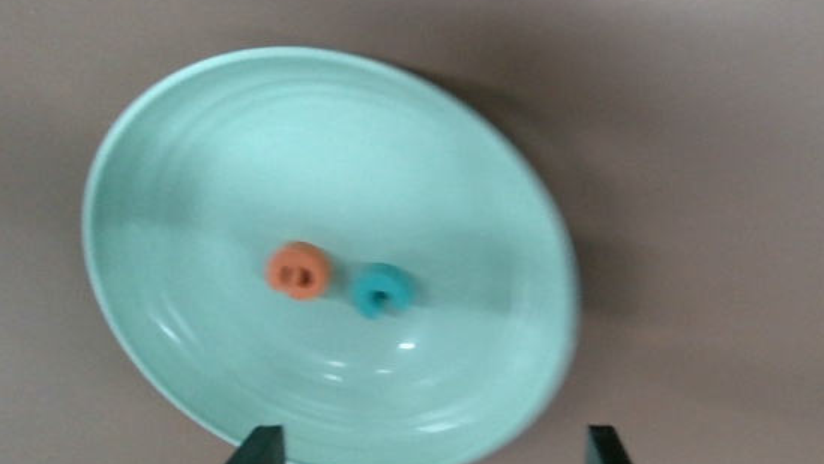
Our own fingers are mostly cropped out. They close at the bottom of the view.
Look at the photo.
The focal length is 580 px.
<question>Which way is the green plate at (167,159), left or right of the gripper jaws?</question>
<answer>Left</answer>
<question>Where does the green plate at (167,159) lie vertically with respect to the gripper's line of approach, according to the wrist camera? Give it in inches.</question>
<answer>Up: 3 inches</answer>
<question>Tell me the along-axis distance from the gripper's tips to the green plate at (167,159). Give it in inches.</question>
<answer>3 inches</answer>
